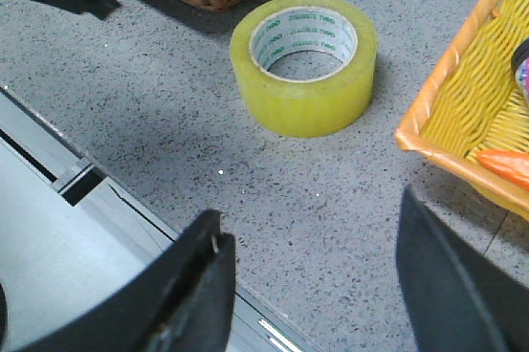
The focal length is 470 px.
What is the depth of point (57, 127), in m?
0.381
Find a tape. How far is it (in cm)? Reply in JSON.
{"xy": [292, 24], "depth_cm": 39.1}
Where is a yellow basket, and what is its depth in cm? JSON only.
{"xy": [469, 108], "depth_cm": 32.2}
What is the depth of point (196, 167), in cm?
35.0
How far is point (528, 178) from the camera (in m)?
0.291
